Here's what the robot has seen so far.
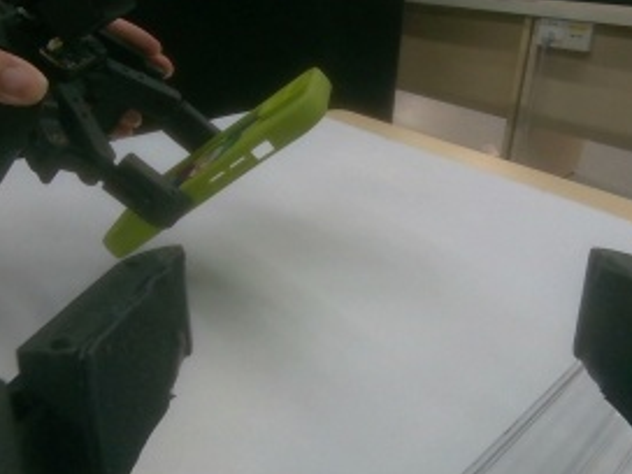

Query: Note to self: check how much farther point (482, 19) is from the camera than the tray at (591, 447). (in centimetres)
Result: 152.7 centimeters
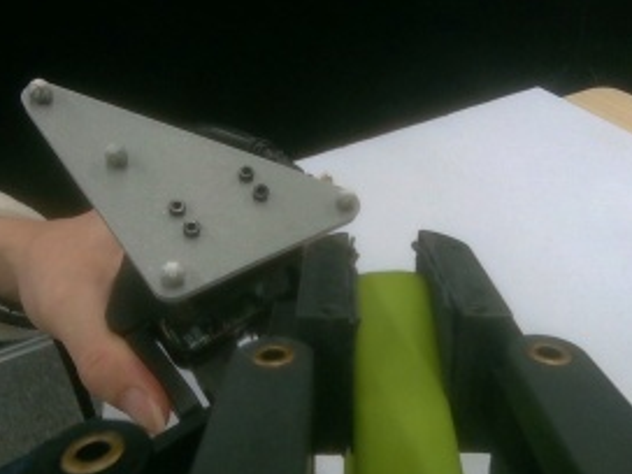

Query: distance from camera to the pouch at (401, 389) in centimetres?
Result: 7.8 centimeters
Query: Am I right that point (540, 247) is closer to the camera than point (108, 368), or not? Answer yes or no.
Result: no
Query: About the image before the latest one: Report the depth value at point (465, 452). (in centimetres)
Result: 22.0 centimeters
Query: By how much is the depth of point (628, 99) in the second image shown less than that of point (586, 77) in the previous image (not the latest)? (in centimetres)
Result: 98.5 centimeters
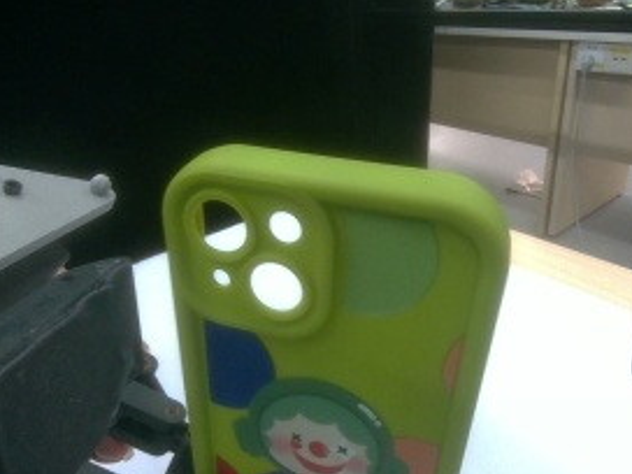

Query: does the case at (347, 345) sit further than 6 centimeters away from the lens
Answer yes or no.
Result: yes
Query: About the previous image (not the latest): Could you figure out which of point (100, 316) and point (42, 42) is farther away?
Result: point (42, 42)
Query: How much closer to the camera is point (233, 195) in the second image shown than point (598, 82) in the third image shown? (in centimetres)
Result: 135.7 centimeters
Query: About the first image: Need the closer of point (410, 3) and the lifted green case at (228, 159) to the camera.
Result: the lifted green case at (228, 159)
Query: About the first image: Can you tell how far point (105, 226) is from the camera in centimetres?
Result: 40.1 centimeters
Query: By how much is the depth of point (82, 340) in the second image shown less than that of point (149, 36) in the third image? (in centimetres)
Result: 93.3 centimeters
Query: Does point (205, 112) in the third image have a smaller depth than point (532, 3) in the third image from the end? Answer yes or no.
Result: yes
